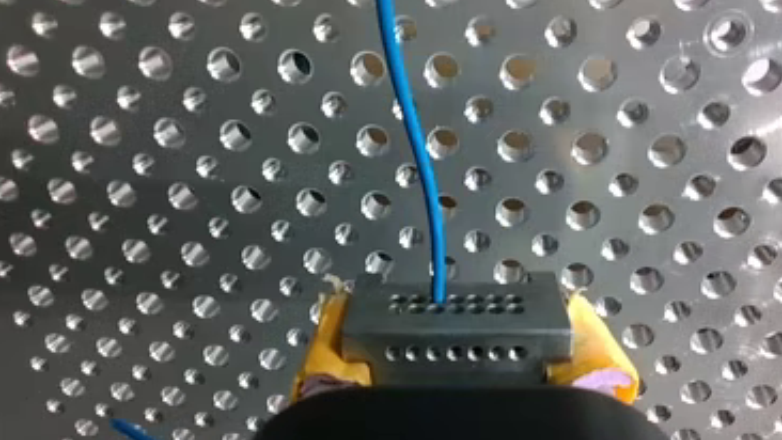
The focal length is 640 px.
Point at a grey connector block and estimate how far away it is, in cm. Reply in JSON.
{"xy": [481, 340], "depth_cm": 11.4}
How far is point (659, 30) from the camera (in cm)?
16.0
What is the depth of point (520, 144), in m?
0.181
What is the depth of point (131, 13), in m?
0.174
